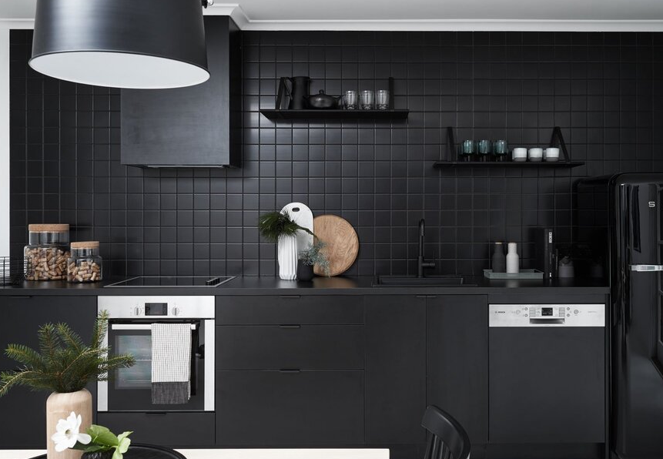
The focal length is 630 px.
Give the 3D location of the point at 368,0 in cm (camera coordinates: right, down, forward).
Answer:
(21, -132, 365)

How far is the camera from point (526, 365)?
3441 millimetres

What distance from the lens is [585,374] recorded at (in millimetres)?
3438

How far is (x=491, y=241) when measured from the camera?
4094 millimetres

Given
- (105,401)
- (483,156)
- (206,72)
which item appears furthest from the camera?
(483,156)

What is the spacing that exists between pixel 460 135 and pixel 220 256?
5.67 feet

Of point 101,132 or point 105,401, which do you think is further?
point 101,132

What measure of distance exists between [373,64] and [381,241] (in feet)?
3.73

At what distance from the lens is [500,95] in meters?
4.09

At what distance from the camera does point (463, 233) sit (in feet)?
13.4

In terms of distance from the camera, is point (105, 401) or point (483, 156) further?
point (483, 156)

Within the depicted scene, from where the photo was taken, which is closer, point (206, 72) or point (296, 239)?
point (206, 72)

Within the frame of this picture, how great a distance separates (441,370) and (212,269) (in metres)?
1.58

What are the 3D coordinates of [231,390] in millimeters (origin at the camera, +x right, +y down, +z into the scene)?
(-544, 871, 3389)

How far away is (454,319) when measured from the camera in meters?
3.44

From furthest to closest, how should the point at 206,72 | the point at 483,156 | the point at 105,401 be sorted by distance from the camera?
the point at 483,156, the point at 105,401, the point at 206,72

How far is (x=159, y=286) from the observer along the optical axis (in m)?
3.37

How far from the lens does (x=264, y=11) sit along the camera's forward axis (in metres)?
3.79

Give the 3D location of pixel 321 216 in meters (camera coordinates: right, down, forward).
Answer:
(-0.07, -0.08, 4.06)

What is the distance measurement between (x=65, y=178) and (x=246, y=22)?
1531 mm

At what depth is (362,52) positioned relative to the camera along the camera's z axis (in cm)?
406

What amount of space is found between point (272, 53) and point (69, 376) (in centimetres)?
295

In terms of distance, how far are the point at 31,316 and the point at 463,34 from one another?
3.10 meters
